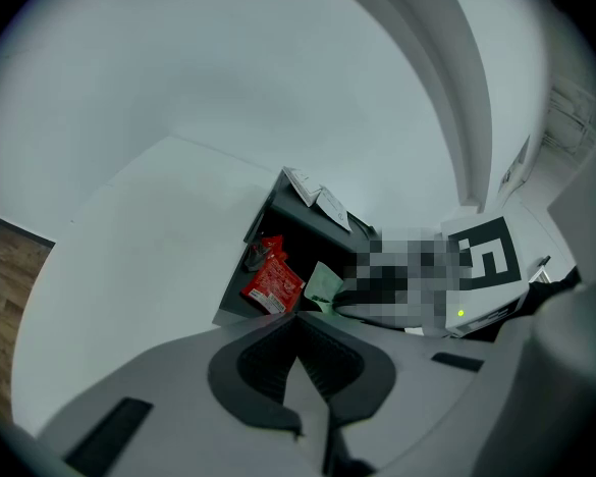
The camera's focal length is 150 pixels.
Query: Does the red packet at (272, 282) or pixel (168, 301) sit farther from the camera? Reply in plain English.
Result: The red packet at (272, 282) is further away.
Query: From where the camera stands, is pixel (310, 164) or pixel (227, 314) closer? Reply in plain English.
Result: It's pixel (227, 314).
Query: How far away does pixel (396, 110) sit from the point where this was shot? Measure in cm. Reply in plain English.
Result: 37.9 cm or so.
